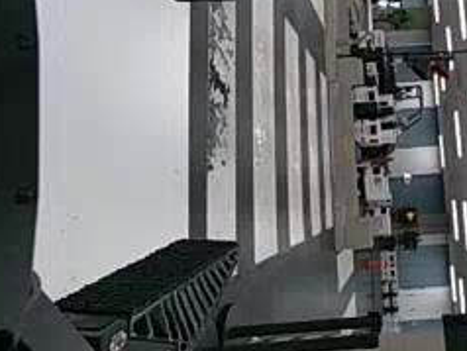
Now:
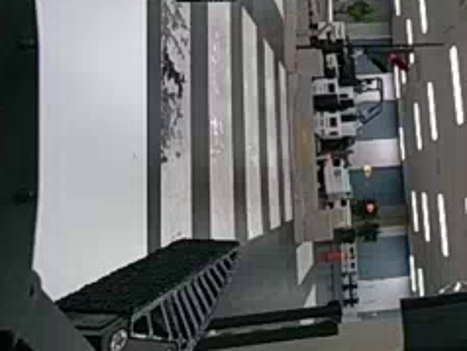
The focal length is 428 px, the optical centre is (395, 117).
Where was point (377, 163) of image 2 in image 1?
[417, 171]
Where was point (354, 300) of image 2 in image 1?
[394, 309]
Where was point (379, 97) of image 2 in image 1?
[419, 104]
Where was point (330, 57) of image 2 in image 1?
[370, 65]
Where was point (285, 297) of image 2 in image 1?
[325, 305]
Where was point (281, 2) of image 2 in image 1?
[322, 13]
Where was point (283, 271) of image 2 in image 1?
[324, 279]
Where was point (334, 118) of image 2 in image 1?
[374, 126]
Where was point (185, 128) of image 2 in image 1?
[230, 137]
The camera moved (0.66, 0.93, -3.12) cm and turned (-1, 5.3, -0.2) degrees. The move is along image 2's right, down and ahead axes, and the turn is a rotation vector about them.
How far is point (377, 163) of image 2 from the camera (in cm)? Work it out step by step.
In image 1: (417, 171)
Lens distortion: small
With the camera's turn undone = (417, 171) rotated by (1, -5.3, 0.2) degrees = (377, 163)
Shift in x = 377 - 377 = 0 px, too small to triangulate
Estimated depth: about 1215.4 cm
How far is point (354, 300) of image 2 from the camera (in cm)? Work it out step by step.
In image 1: (394, 309)
Lens distortion: small
With the camera's turn undone = (394, 309) rotated by (1, -5.3, 0.2) degrees = (354, 301)
Shift in y = 301 - 300 = 1 px, too small to triangulate
Estimated depth: about 1201.5 cm
